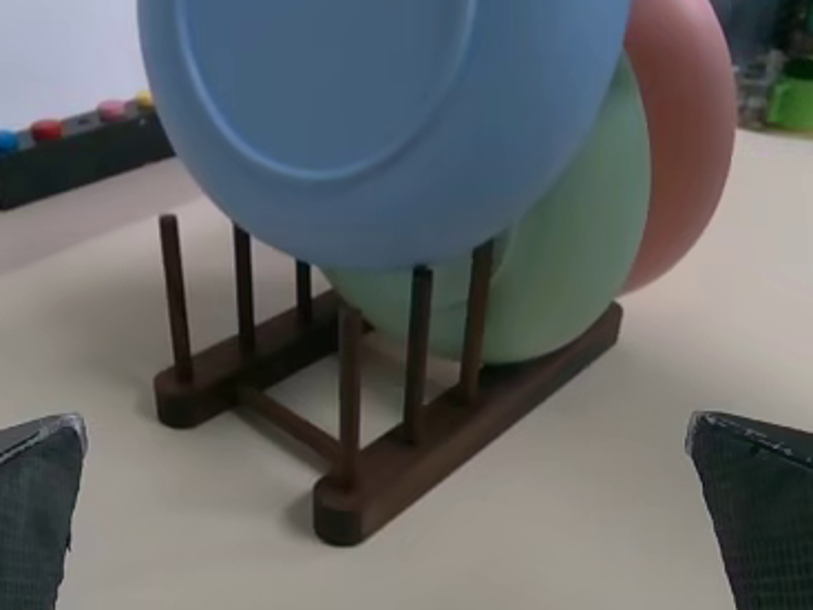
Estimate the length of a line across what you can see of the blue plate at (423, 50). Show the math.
Real size ≈ 14.9 cm
Edges: (144, 50), (619, 50)
Size in pixels = 619 − 144 = 475 px
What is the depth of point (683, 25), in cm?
29.7
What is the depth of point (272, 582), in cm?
29.1
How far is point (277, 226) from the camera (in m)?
0.287
